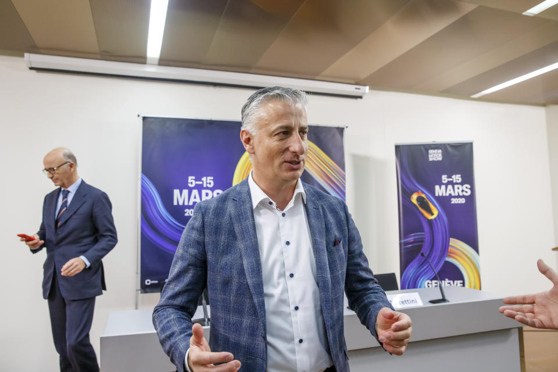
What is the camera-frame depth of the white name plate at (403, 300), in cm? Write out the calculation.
Edge pixels: (390, 302), (420, 298)
True span parallel to the image plane ≈ 19.0 cm
Apparent span = √((420 − 390)² + (302 − 298)²) = 30 px
Focal length ≈ 370 px
Depth = focal length × true span / apparent span = 370 × 19.0 / 30 = 234.3 cm
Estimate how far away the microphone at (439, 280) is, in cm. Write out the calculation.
Edge pixels: (421, 252), (439, 303)
True span parallel to the image plane ≈ 34.7 cm
Apparent span = √((439 − 421)² + (303 − 252)²) = 54 px
Depth = focal length × true span / apparent span = 370 × 34.7 / 54 = 237.8 cm
